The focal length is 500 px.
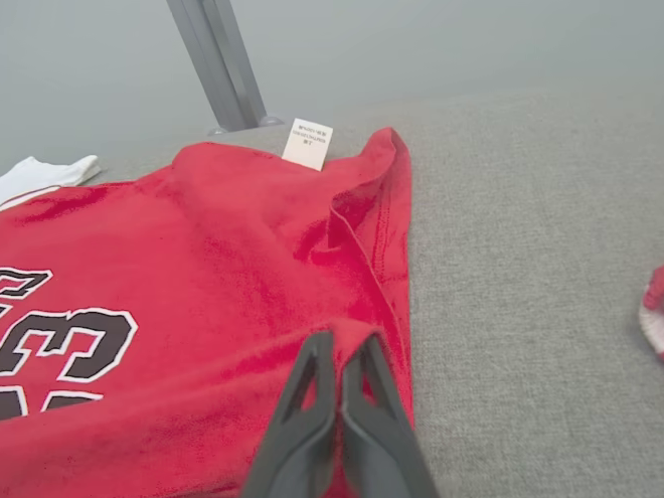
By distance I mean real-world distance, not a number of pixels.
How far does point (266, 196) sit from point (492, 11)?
1.491 feet

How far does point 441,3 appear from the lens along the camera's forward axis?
0.589m

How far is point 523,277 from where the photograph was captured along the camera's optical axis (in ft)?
0.713

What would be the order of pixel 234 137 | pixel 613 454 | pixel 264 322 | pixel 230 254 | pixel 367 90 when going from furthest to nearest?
pixel 367 90, pixel 234 137, pixel 230 254, pixel 264 322, pixel 613 454

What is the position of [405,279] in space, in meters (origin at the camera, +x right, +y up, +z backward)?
(0.033, -0.014, -0.226)

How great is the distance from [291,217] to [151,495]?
0.148m

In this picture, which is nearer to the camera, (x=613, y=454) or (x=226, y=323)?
(x=613, y=454)

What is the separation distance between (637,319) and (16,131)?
0.849 meters

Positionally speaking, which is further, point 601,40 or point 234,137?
point 601,40

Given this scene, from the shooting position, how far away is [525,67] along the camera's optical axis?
621mm

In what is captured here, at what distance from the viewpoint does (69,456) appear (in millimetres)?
153

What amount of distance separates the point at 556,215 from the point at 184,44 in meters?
0.557

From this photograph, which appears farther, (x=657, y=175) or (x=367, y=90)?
(x=367, y=90)

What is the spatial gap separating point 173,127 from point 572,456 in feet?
2.267

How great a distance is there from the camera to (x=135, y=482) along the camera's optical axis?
15.0 cm

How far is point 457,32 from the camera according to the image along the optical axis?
0.607m

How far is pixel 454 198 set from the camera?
0.270m

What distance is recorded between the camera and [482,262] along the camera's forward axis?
0.749ft

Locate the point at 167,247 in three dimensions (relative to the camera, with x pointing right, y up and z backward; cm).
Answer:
(-9.2, 0.0, -27.8)

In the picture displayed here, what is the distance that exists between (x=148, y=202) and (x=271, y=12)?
1.313 ft

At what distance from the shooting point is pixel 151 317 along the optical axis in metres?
0.239

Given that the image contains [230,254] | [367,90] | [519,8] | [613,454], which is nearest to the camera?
[613,454]

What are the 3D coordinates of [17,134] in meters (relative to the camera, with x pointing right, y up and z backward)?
(-0.475, 0.172, -0.764)
